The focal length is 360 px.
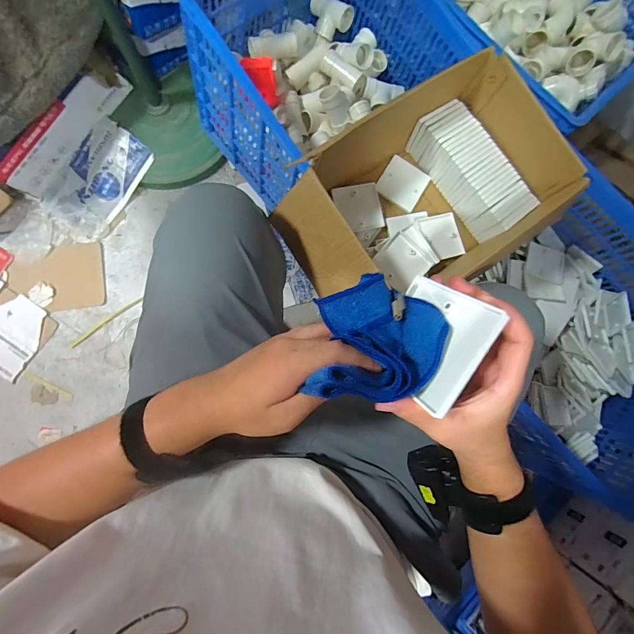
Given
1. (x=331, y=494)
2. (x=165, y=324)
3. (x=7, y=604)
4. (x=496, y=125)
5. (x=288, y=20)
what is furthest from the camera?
(x=288, y=20)

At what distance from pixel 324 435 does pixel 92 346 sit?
870 millimetres

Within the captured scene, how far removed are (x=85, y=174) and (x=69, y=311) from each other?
0.386 m

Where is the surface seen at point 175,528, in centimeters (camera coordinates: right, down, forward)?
(-11.1, 16.6, 28.0)

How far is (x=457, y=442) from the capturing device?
27.6 cm

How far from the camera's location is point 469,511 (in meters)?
0.317

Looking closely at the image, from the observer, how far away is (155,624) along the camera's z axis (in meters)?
0.205

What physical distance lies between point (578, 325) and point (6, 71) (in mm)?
1355

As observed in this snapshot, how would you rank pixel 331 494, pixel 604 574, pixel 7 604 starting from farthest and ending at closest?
pixel 604 574
pixel 331 494
pixel 7 604

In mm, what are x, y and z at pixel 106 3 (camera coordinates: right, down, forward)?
(-421, -627, 714)

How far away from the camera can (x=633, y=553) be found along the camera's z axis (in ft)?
2.196

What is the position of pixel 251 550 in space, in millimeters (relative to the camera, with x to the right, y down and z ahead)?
(-51, 183, 280)

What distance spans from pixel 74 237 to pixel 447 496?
1.130m

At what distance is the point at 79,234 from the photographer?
1.011m

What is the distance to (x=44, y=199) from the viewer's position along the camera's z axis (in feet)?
3.248

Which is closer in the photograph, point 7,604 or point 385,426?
point 7,604

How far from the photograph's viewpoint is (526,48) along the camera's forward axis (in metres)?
0.821

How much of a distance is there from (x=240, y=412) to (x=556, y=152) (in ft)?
1.977

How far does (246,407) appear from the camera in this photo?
0.876 ft

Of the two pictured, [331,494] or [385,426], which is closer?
[331,494]

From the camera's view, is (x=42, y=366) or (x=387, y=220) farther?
(x=42, y=366)

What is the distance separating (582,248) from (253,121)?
0.831 m

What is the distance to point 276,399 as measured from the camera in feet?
0.860
